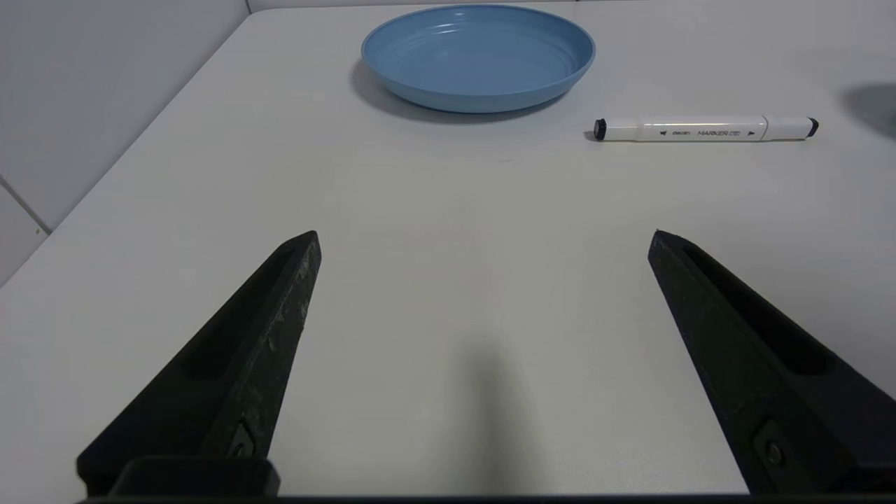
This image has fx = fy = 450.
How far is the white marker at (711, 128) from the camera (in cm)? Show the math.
Real size: about 15.3 cm
Endpoints: (594, 128), (817, 128)
Size in the image = 817 - 594 = 223 px
Distance = focal length * real size / size in the image = 450 * 15.3 / 223 = 30.9 cm
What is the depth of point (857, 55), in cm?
41.2
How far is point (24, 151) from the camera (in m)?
0.261
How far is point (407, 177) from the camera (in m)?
0.300
